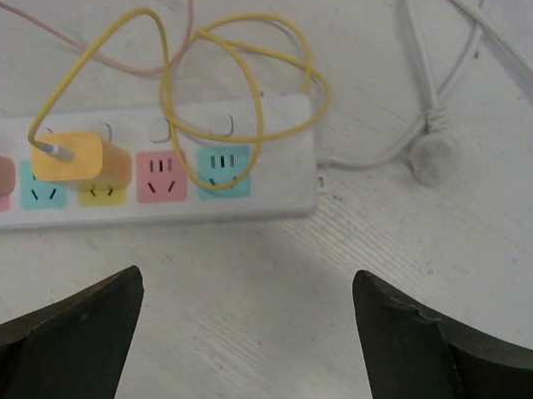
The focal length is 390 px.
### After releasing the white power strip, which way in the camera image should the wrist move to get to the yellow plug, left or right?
left

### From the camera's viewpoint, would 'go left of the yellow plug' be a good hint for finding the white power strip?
no

